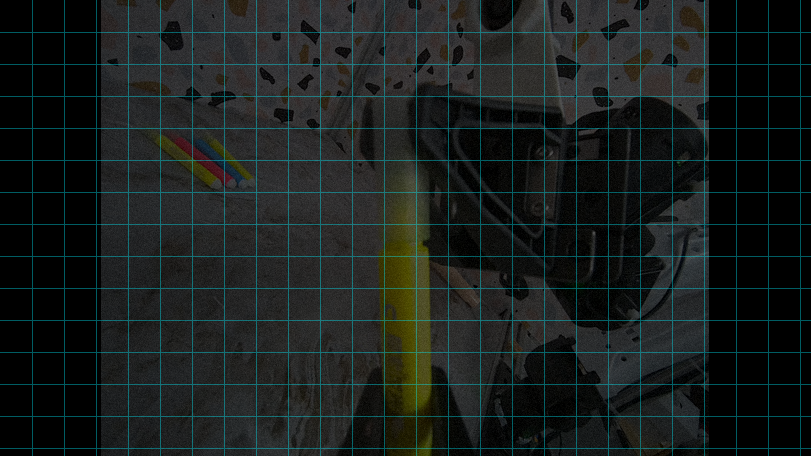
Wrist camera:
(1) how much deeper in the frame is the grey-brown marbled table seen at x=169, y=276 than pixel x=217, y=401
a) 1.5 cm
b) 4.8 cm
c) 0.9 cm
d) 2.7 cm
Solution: b)
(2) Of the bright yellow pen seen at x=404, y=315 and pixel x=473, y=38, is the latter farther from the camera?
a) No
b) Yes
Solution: b)
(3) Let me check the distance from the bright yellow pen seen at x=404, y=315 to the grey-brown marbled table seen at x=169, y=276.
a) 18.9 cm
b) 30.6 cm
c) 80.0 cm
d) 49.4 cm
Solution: b)
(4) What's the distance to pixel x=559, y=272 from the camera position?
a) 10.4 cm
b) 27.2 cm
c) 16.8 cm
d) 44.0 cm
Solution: a)
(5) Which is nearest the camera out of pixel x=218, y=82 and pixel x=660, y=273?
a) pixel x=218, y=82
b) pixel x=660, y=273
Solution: b)
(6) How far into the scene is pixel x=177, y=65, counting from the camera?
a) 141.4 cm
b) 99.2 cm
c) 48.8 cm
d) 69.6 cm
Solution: c)
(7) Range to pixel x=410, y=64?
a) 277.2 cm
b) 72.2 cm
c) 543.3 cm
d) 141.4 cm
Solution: b)
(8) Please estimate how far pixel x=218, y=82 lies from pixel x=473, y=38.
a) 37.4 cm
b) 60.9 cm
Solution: b)
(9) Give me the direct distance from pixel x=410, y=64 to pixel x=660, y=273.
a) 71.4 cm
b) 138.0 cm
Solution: a)
